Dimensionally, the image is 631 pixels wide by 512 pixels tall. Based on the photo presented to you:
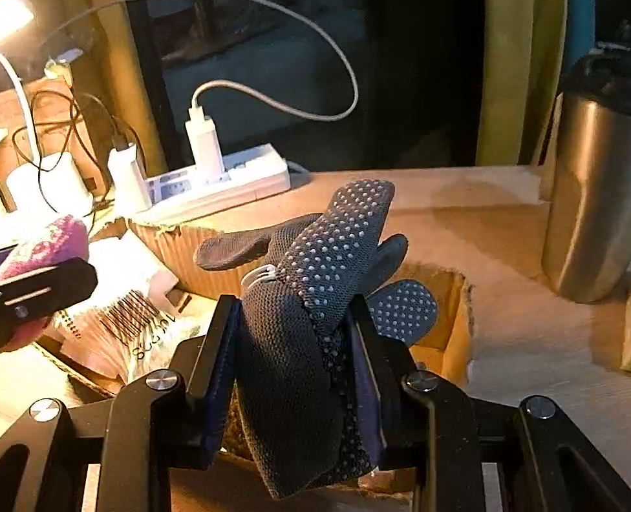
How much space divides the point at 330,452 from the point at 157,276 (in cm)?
21.9

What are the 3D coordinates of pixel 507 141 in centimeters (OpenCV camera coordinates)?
(42.0, -23.4, 76.3)

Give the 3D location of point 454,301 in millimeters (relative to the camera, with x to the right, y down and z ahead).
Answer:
(80, 28, 218)

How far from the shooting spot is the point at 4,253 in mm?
151

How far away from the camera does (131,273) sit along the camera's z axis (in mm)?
261

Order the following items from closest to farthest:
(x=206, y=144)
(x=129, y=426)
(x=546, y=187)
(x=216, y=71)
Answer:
(x=129, y=426) < (x=546, y=187) < (x=206, y=144) < (x=216, y=71)

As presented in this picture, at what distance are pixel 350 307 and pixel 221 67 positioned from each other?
2.209 ft

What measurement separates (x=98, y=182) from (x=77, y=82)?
5.10 inches

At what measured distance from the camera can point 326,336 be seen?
108 mm

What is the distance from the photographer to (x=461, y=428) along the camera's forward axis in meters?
0.07

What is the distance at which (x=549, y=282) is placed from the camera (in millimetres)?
272

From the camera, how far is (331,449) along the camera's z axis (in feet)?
0.33

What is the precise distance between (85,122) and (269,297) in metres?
0.41

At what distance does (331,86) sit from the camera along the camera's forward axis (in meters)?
0.76

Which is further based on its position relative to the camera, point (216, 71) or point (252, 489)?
point (216, 71)

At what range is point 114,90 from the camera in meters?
0.45

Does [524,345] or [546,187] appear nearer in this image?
[524,345]
